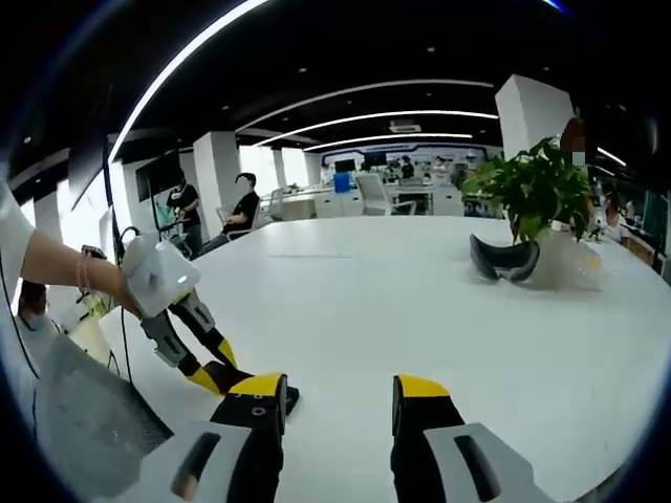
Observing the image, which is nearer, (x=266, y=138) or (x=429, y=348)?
(x=429, y=348)

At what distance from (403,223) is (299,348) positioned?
756 mm

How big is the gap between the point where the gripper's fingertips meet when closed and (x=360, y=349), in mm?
166

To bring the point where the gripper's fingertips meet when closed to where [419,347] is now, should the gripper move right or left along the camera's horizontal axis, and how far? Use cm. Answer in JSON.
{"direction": "right", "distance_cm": 10.0}

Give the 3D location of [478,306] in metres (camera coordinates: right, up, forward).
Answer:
(0.243, -0.064, 0.319)

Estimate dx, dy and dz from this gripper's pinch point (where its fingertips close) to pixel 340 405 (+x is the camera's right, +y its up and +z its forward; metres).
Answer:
(-0.007, -0.091, 0.078)

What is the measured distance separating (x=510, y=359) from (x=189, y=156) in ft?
17.762

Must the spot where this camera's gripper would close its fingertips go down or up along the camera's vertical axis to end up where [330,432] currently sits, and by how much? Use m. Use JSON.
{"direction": "down", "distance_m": 0.105}

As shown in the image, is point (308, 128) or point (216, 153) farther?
point (308, 128)

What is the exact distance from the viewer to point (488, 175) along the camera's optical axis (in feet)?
1.410

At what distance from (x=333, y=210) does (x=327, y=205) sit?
109 millimetres

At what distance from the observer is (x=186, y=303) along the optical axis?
0.216m

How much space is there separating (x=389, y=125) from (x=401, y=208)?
383.5 cm

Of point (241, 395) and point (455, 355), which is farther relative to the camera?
point (455, 355)

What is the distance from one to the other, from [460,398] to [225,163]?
4561 millimetres

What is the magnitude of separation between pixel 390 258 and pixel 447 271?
0.160 m

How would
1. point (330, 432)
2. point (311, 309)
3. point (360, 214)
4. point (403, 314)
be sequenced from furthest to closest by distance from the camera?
point (360, 214)
point (311, 309)
point (403, 314)
point (330, 432)

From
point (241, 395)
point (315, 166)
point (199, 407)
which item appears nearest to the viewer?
point (241, 395)

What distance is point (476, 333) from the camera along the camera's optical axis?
0.866ft

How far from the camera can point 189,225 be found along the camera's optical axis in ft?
6.880

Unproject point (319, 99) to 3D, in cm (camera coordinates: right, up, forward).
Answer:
(-28.9, 287.8, 290.2)

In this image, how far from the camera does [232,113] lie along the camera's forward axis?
2.728m

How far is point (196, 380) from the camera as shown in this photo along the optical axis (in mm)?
196

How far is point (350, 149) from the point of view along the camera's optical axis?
16.019ft

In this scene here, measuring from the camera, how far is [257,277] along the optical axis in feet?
1.849

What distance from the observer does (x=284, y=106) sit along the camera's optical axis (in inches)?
117.73

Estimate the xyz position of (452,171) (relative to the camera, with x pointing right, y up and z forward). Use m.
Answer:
(1.734, 1.470, 2.742)
